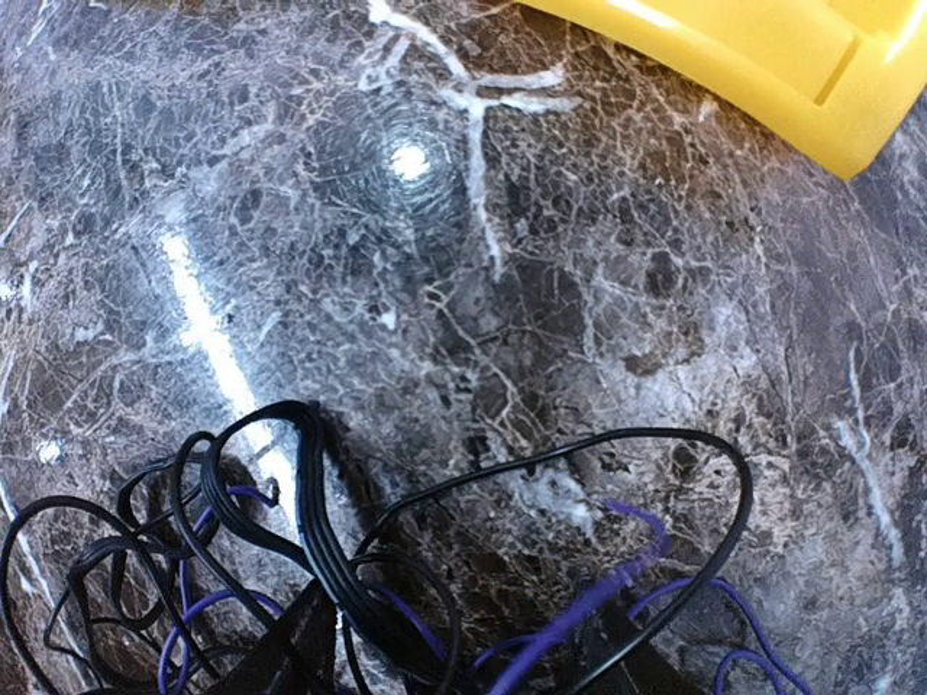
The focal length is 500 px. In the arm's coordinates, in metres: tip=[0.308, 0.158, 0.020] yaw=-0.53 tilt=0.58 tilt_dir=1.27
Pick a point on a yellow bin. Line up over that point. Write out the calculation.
Yellow bin: pixel (826, 71)
Spot straight below the gripper: (458, 584)
Gap right in the image ≈ 0.075 m
Gap up in the image ≈ 0.098 m
Image right, in the arm's axes = (cos(yaw), sin(yaw)) = (cos(-0.53), sin(-0.53)) = (0.863, -0.506)
Image up, in the arm's axes = (-sin(yaw), cos(yaw)) = (0.506, 0.863)
Move = gap right × image right + gap up × image up = 0.075 × (0.863, -0.506) + 0.098 × (0.506, 0.863) = (0.114, 0.047) m
Target = tip + move = (0.308, 0.158) + (0.114, 0.047) = (0.422, 0.205) m
Length of the move = √(0.114² + 0.047²) = 0.123 m
Already lined up (within 0.02 m)? 0.123 ≥ 0.02, so no
